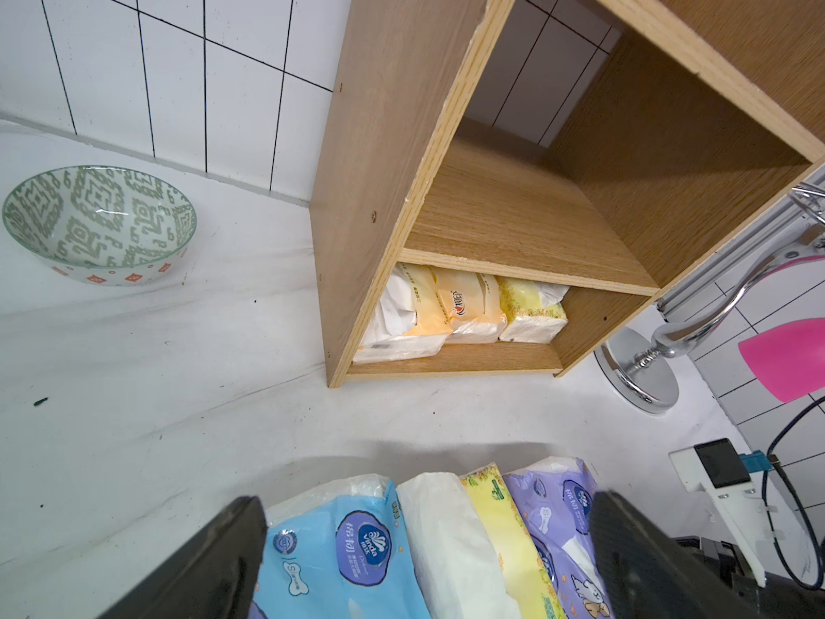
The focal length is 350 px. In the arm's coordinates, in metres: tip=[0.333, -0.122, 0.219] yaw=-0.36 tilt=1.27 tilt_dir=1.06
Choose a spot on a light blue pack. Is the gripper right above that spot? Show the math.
Light blue pack: pixel (339, 546)
Where the gripper would land: (300, 592)
Error right in the picture ≈ 0.019 m
Error up in the picture ≈ 0.023 m
Picture right, in the arm's axes = (cos(yaw), sin(yaw)) = (cos(-0.36), sin(-0.36)) = (0.936, -0.352)
Picture up, in the arm's axes = (-sin(yaw), cos(yaw)) = (0.352, 0.936)
Move = error right × picture right + error up × picture up = 0.019 × (0.936, -0.352) + 0.023 × (0.352, 0.936) = (0.026, 0.015) m
New position = tip + move = (0.333, -0.122) + (0.026, 0.015) = (0.359, -0.107) m
Distance to move = √(0.026² + 0.015²) = 0.030 m
Lined up (within 0.02 m)? 0.030 ≥ 0.02, so no
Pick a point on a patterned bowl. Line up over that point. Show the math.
Patterned bowl: pixel (99, 225)
Where the gripper would land: (300, 592)
Error right in the picture ≈ -0.231 m
Error up in the picture ≈ 0.241 m
Picture right, in the arm's axes = (cos(yaw), sin(yaw)) = (cos(-0.36), sin(-0.36)) = (0.936, -0.352)
Picture up, in the arm's axes = (-sin(yaw), cos(yaw)) = (0.352, 0.936)
Move = error right × picture right + error up × picture up = -0.231 × (0.936, -0.352) + 0.241 × (0.352, 0.936) = (-0.131, 0.307) m
New position = tip + move = (0.333, -0.122) + (-0.131, 0.307) = (0.202, 0.185) m
Distance to move = √((-0.131)² + 0.307²) = 0.334 m
Lined up to begin with (within 0.02 m)? 0.334 ≥ 0.02, so no
